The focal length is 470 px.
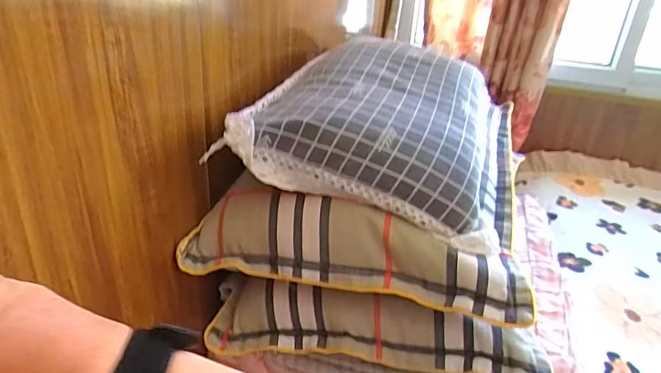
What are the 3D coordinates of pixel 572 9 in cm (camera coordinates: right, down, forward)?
(65.5, -47.8, 127.9)

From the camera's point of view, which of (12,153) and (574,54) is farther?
(574,54)

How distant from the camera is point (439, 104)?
0.57 m

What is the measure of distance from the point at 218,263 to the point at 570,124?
3.817ft

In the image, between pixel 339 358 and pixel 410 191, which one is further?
pixel 339 358

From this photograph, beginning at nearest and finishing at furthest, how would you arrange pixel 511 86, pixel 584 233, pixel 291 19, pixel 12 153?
pixel 12 153 → pixel 584 233 → pixel 511 86 → pixel 291 19

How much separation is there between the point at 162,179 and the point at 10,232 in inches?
6.34

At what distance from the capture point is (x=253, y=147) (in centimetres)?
47.9

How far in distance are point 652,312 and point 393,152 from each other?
0.71 metres

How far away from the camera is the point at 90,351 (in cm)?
18.8

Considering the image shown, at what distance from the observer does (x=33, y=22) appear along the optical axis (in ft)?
0.97

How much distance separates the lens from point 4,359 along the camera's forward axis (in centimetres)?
17.5

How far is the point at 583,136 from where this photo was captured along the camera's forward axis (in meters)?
1.32

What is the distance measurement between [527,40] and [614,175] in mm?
481

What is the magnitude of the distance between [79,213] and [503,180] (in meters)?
0.48

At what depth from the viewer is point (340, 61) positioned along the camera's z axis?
0.63 metres

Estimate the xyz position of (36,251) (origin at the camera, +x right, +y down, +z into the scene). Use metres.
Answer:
(-0.207, 0.045, 0.332)

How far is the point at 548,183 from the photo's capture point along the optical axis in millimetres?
1290

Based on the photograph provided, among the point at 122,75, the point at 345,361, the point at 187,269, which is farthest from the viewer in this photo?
the point at 345,361

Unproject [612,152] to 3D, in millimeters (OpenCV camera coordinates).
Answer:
(785, -93, 1315)

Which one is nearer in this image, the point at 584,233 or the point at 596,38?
the point at 584,233

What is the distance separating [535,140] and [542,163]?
0.10m

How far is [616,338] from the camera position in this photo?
0.80m
